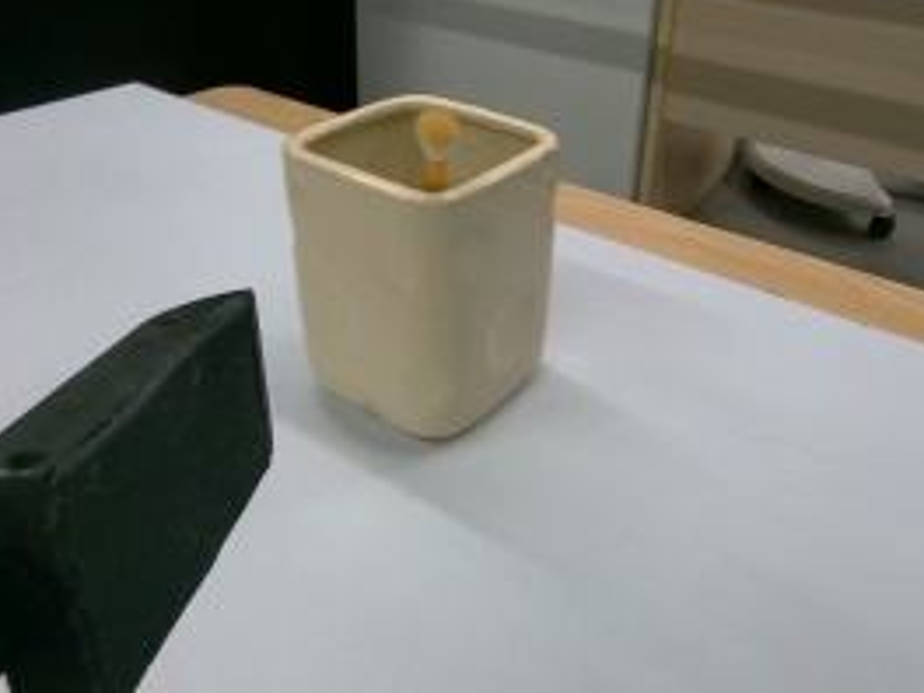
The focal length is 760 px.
Let's figure out how wide the cup is. 9.3 centimetres
Please tell me the depth of the cup as seen from the camera. 24.4 centimetres
How much does the cup measure along its longest side? 13.5 centimetres
